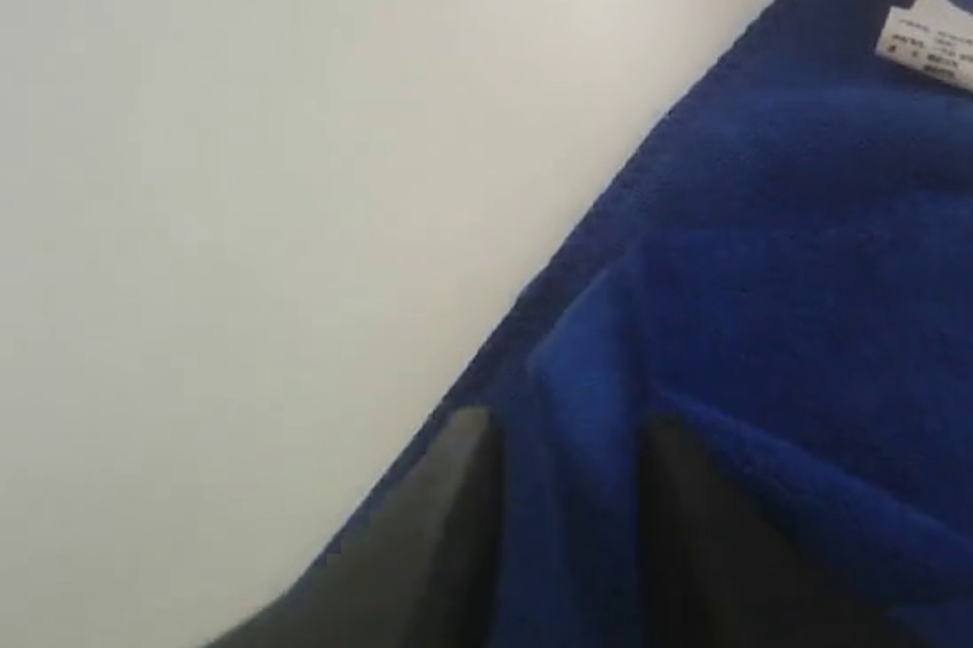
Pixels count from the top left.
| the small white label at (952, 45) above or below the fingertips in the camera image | above |
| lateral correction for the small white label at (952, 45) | right |
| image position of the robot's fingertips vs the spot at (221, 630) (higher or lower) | higher |
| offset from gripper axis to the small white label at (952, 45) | 3.1 in to the right; 1.9 in up |
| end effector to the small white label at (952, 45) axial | 3.1 in |
